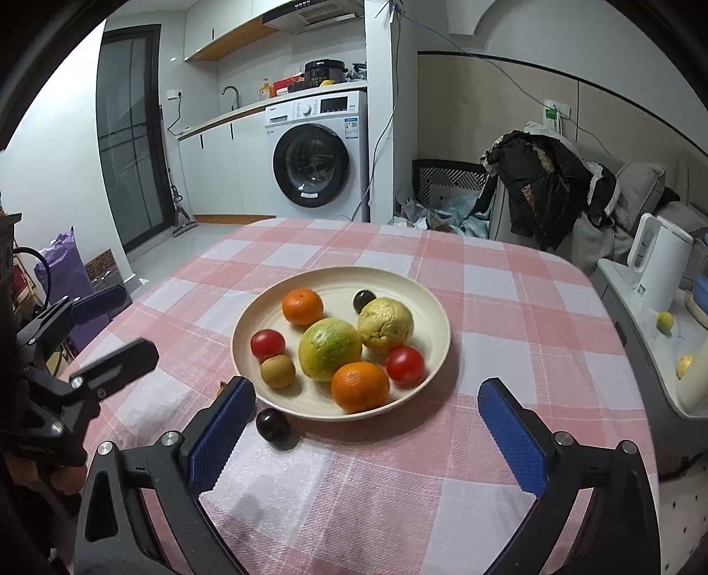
Ranking the small red tomato @ (266, 342) and the orange @ (359, 386) by depth, the farther comes out as the small red tomato.
The width across the orange @ (359, 386) works out to 4.3cm.
From where the picture was taken, the plate is about 21.6cm away.
